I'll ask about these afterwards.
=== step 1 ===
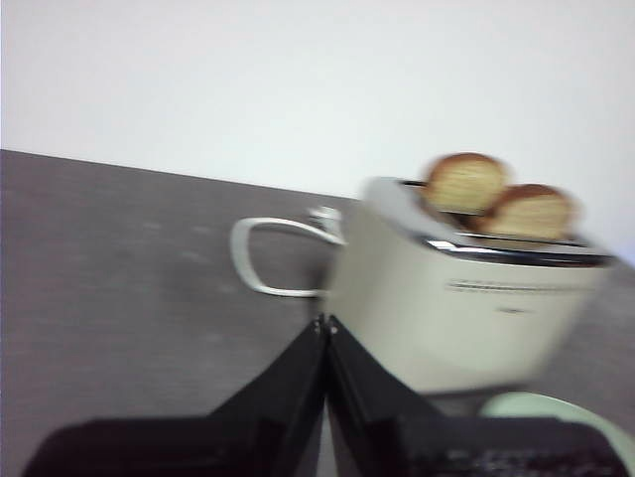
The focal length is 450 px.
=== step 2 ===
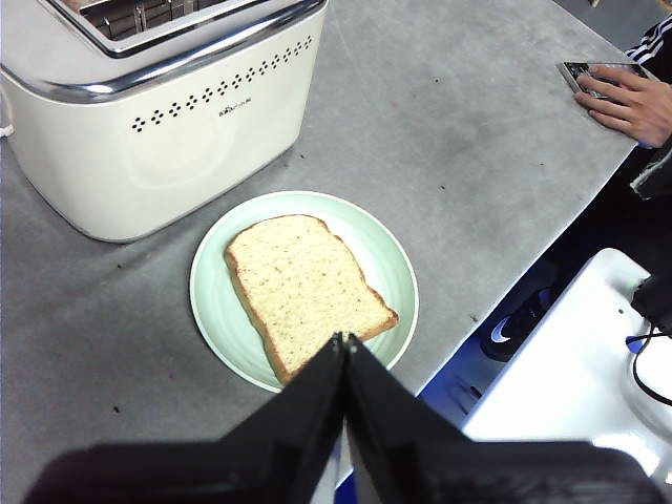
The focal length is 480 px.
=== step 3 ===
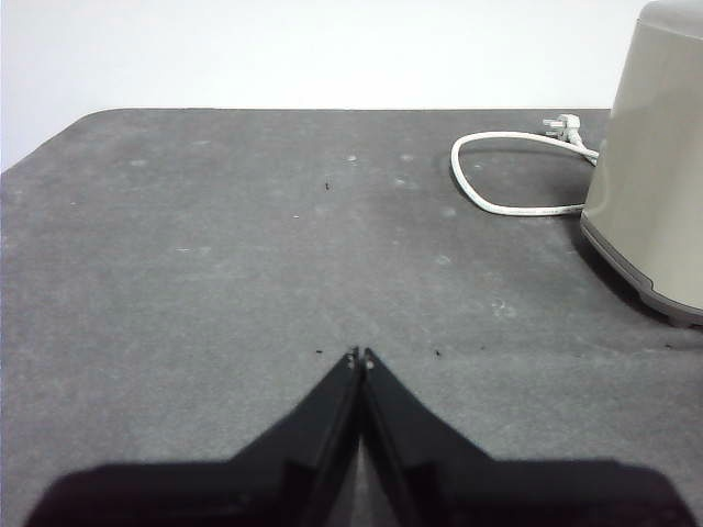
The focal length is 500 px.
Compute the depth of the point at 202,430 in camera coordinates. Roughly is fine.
26 centimetres.
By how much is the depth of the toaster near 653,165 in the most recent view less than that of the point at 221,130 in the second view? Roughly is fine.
6 centimetres.
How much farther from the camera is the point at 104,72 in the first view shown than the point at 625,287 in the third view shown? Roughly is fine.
31 centimetres.
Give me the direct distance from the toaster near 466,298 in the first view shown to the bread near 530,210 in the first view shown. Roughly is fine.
10 centimetres.
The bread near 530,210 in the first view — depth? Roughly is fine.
39 centimetres.
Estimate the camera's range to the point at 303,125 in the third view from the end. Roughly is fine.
82 centimetres.
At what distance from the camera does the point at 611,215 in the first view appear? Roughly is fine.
121 centimetres.
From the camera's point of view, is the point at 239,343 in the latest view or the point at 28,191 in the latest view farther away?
The point at 28,191 in the latest view.
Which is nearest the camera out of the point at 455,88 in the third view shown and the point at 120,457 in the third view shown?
The point at 120,457 in the third view shown.
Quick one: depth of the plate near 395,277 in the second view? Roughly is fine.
45 centimetres.
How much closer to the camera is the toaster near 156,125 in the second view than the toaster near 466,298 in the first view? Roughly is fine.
6 centimetres.
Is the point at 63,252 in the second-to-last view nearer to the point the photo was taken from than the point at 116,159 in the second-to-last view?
Nope.
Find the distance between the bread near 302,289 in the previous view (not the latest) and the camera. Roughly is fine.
42 centimetres.
